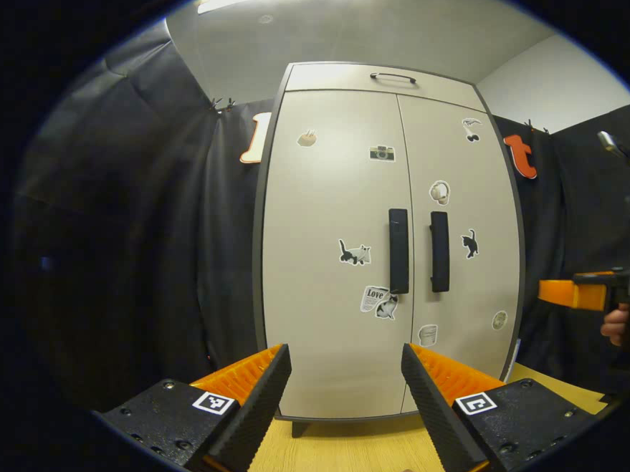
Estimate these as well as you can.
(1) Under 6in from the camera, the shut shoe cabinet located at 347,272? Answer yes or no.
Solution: No
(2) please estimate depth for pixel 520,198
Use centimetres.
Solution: Approximately 64cm
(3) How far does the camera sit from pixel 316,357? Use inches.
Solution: Approximately 14in
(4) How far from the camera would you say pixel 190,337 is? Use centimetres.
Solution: Approximately 68cm
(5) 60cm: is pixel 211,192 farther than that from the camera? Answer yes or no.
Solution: Yes
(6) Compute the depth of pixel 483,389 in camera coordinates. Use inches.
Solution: Approximately 2in
